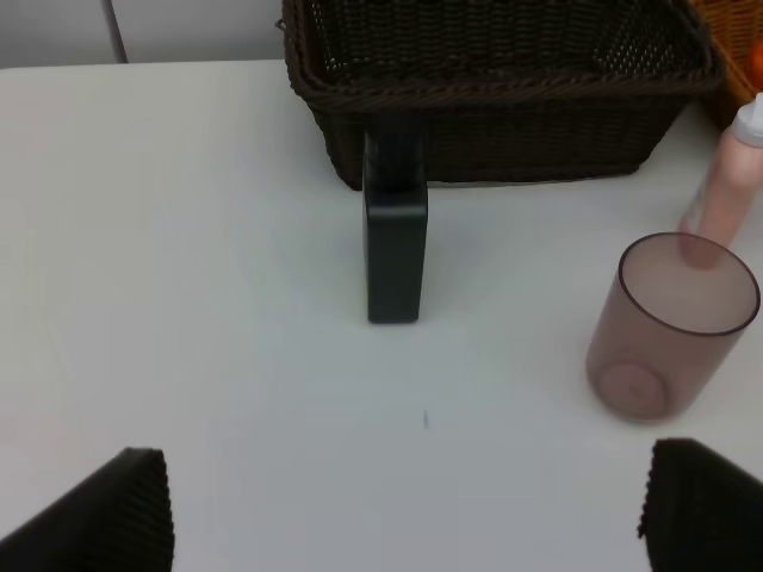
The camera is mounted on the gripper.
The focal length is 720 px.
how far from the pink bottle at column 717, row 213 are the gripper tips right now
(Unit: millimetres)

408 mm

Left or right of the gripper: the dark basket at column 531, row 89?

Right

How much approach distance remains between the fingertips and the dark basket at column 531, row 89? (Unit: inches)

14.8 in

